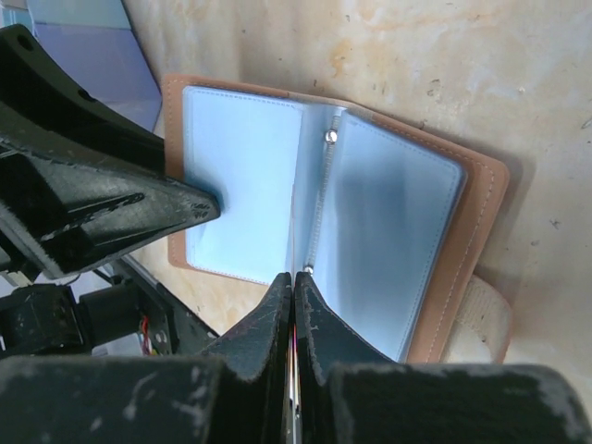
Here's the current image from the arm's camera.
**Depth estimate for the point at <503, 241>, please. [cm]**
12.9 cm.

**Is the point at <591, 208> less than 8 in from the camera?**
Yes.

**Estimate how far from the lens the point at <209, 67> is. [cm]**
25.6 cm.

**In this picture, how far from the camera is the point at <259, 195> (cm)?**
18.6 cm.

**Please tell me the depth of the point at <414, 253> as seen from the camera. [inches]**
5.7 in.

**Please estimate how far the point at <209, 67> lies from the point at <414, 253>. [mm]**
185 mm.

